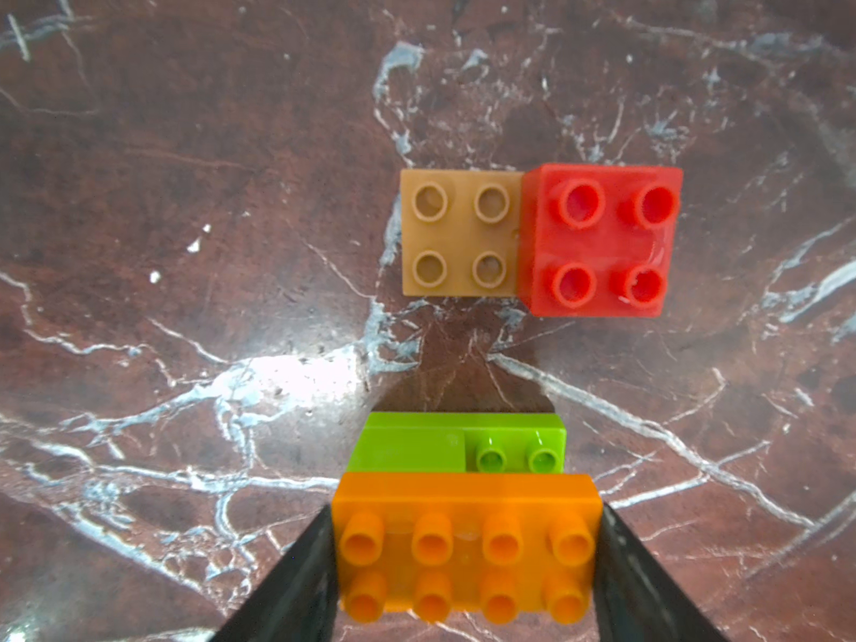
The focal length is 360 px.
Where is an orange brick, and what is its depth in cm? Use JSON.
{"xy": [448, 542], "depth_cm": 8.0}
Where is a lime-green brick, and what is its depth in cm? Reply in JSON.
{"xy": [509, 442], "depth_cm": 11.1}
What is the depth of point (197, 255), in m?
0.106
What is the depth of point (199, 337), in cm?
11.2
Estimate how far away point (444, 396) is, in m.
0.121
